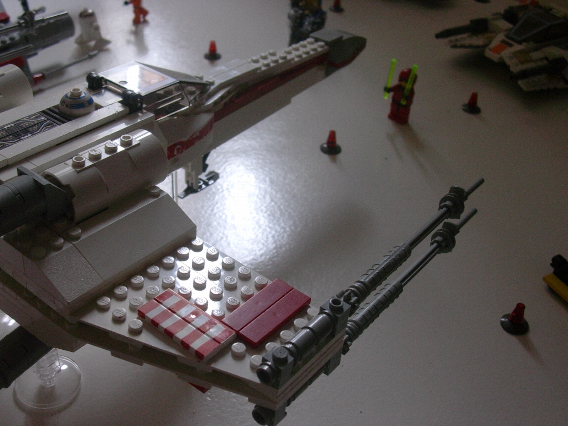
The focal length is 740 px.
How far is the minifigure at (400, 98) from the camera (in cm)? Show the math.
Edges: (414, 65), (405, 124)
Real size ≈ 4.8 cm
Apparent size = √((414 - 405)² + (124 - 65)²) = 60 px
Distance = focal length × real size / apparent size = 740 × 4.8 / 60 = 59.2 cm
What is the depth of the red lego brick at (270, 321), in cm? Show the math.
Edges: (245, 341), (303, 293)
Real size ≈ 2.7 cm
Apparent size = √((303 - 245)² + (341 - 293)²) = 75 px
Distance = focal length × real size / apparent size = 740 × 2.7 / 75 = 26.6 cm
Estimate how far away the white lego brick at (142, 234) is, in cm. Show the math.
Edges: (87, 261), (178, 205)
Real size ≈ 4.0 cm
Apparent size = √((178 - 87)² + (261 - 205)²) = 107 px
Distance = focal length × real size / apparent size = 740 × 4.0 / 107 = 27.7 cm
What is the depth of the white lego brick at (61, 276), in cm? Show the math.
Edges: (25, 253), (77, 306)
Real size ≈ 2.6 cm
Apparent size = √((77 - 25)² + (306 - 253)²) = 74 px
Distance = focal length × real size / apparent size = 740 × 2.6 / 74 = 26.0 cm
